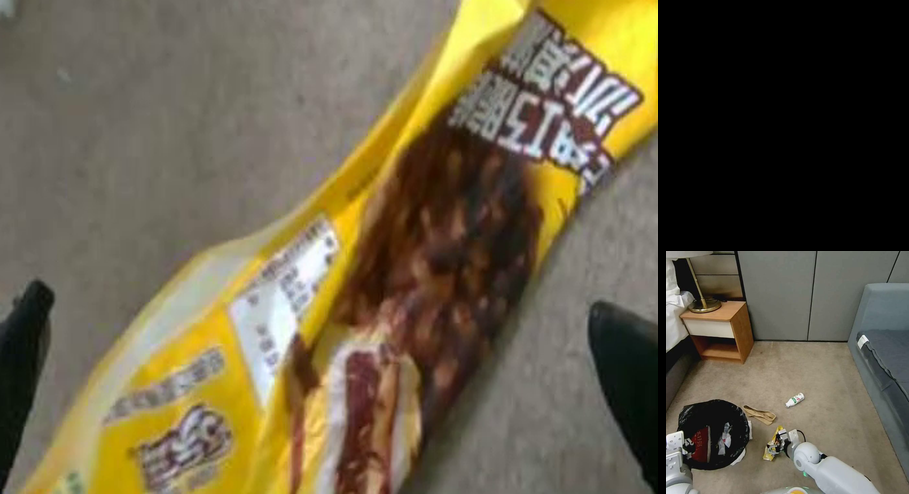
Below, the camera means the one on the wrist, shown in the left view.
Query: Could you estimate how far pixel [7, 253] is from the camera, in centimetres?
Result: About 15.8 centimetres.
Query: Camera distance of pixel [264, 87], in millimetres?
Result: Approximately 170 millimetres.
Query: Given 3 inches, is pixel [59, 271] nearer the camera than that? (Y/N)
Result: N
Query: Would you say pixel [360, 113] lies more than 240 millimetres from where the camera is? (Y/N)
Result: N
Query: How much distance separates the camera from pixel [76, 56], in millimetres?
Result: Around 166 millimetres.
